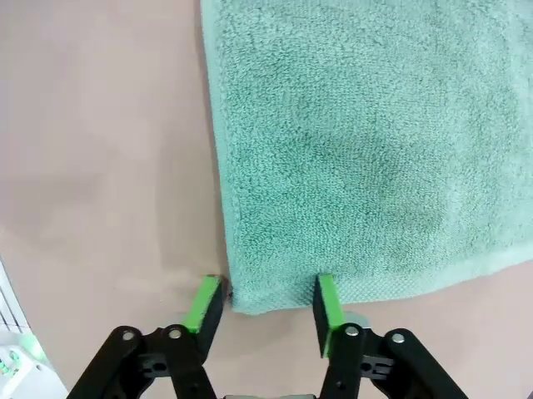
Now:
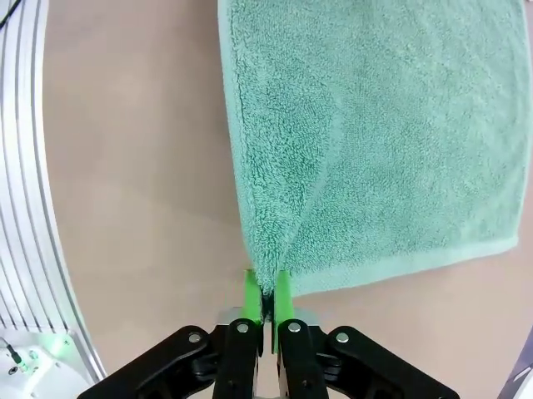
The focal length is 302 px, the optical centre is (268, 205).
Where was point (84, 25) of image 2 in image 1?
out of view
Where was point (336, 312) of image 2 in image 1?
hidden
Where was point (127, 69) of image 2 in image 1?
[62, 11]
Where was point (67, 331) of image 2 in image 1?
hidden
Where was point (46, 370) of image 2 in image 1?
[26, 372]
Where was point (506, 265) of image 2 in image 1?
out of view
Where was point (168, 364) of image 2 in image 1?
on the gripper
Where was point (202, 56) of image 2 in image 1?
out of view
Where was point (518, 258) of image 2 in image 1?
out of view
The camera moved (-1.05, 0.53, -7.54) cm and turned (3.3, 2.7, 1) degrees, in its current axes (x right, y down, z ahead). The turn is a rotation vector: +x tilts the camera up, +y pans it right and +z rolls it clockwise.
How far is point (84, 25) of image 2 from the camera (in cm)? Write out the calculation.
Match in image 1: out of view, so can't triangulate
Depth ≈ 16.0 cm
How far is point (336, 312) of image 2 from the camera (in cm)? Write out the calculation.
Match in image 1: hidden, so can't triangulate
Depth ≈ 23.5 cm
